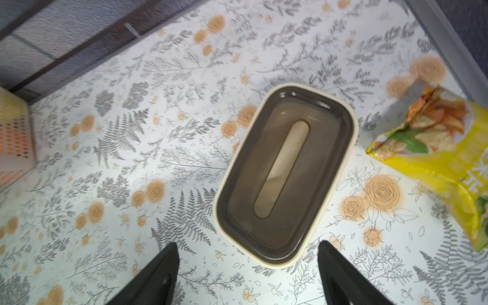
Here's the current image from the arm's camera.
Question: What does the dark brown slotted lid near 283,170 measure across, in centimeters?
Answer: Approximately 10.9 cm.

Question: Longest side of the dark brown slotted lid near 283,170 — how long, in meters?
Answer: Approximately 0.188 m.

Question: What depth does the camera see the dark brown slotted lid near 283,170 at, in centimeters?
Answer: Approximately 20.5 cm.

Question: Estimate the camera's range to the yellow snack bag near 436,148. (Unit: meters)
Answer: Approximately 0.181 m.

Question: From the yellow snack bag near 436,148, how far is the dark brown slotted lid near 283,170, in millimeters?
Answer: Approximately 161 mm.

